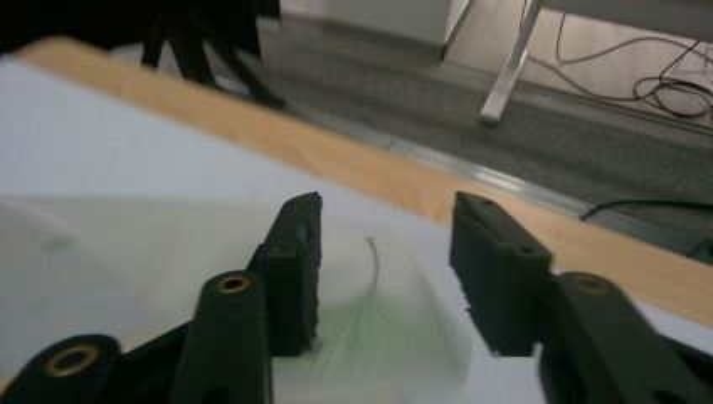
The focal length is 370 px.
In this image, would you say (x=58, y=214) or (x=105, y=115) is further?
(x=105, y=115)

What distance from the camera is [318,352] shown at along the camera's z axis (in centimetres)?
18.1

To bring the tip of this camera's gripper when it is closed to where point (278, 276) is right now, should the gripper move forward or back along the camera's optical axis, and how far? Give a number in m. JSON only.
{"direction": "back", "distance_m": 0.038}

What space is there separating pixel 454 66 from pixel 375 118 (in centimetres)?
49.3

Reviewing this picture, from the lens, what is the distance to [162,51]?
1.281m

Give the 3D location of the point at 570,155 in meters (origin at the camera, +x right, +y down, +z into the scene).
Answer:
(0.749, -0.164, 1.259)

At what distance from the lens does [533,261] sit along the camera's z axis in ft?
0.238

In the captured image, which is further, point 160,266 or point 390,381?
point 160,266

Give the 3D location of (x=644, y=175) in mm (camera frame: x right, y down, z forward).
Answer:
(969, -90, 1209)

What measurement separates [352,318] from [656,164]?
1490 millimetres

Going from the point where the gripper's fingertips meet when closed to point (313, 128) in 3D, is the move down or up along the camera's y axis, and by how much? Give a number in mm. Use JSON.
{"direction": "up", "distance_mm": 73}

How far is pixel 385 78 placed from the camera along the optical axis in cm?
148.8

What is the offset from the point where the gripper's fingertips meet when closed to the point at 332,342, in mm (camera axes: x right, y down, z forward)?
(-21, 62, 72)

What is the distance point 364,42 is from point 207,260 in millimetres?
1609

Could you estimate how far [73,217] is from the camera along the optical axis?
229mm

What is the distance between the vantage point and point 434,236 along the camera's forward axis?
0.228 meters

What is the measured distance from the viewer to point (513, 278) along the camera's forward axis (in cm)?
7.4

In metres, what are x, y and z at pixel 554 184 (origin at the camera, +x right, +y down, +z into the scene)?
(0.645, -0.060, 1.176)

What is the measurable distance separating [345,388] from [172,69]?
1516 millimetres

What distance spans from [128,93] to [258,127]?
0.440 ft

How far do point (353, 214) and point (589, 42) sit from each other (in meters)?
1.914

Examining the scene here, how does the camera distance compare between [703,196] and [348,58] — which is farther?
[348,58]

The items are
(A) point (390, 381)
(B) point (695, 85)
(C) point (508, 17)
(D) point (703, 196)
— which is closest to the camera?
(A) point (390, 381)

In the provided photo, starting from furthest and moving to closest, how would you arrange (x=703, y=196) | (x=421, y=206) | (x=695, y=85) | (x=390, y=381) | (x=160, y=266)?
(x=695, y=85) → (x=703, y=196) → (x=421, y=206) → (x=160, y=266) → (x=390, y=381)

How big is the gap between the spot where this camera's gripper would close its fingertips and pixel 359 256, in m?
0.109

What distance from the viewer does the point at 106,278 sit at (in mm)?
205

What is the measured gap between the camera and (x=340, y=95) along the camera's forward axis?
4.645 ft
